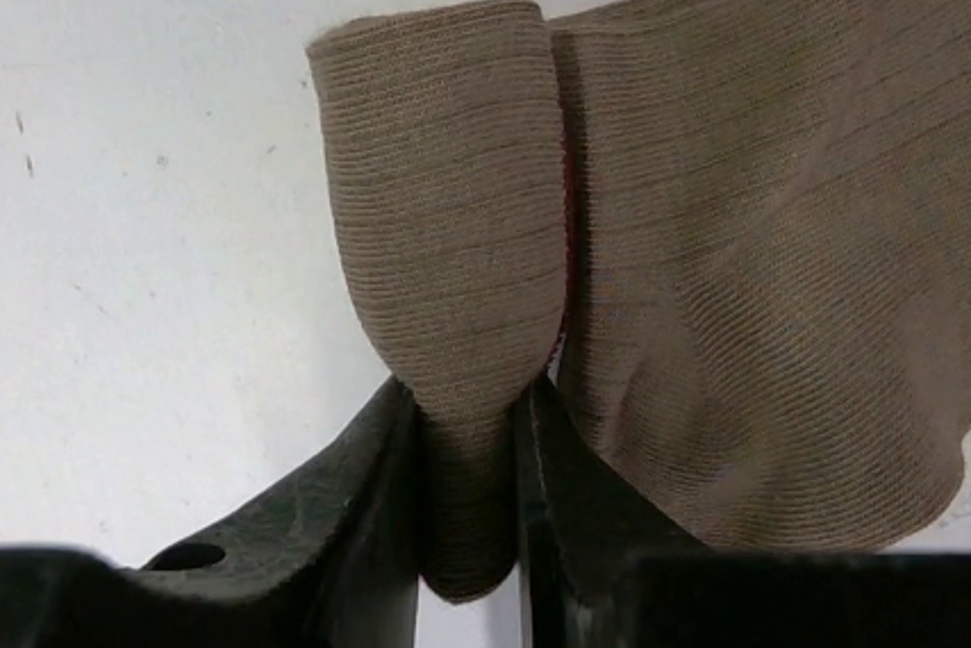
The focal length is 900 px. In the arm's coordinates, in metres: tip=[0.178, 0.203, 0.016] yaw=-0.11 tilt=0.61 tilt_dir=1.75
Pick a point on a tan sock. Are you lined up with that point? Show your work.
Tan sock: at (890, 151)
Where the gripper would land if it went straight down: (471, 388)
Offset right in the picture ~ 0.063 m
Offset up in the picture ~ 0.041 m
Picture right, in the arm's axes = (cos(yaw), sin(yaw)) = (cos(-0.11), sin(-0.11)) = (0.994, -0.110)
Picture up, in the arm's axes = (-sin(yaw), cos(yaw)) = (0.110, 0.994)
Move = offset right * picture right + offset up * picture up = 0.063 * (0.994, -0.110) + 0.041 * (0.110, 0.994) = (0.067, 0.034) m
Target = tip + move = (0.178, 0.203) + (0.067, 0.034) = (0.245, 0.237) m
Distance to move = sqrt(0.067**2 + 0.034**2) = 0.075 m
Lined up (within 0.02 m)? 0.075 >= 0.02, so no
